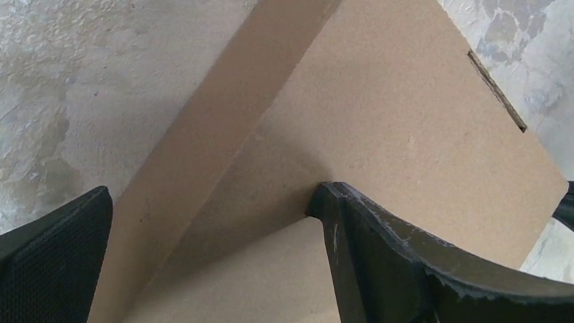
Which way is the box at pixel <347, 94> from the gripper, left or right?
Right
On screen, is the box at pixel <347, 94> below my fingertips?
No
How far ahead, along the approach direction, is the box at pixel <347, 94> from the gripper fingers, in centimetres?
~2.0 centimetres
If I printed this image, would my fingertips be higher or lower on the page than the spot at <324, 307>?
Higher
